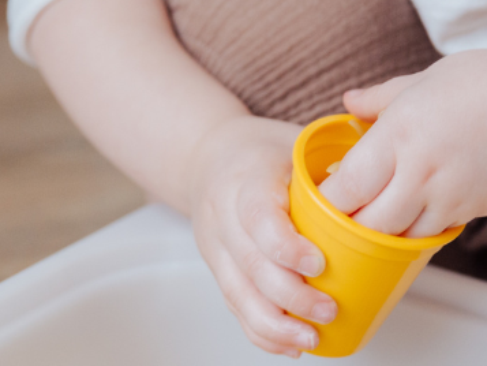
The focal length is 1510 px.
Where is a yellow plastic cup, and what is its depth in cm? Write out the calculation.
Position in the image: (349, 243)
Edge pixels: (317, 120), (371, 336)
Apparent size = √((371 - 317)² + (336 - 120)²) = 223 px
True size ≈ 8.0 cm
Depth = focal length · true size / apparent size = 1510 · 8.0 / 223 = 54.2 cm
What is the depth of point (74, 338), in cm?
66.2
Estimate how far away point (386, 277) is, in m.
0.54
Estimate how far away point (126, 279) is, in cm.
67.7
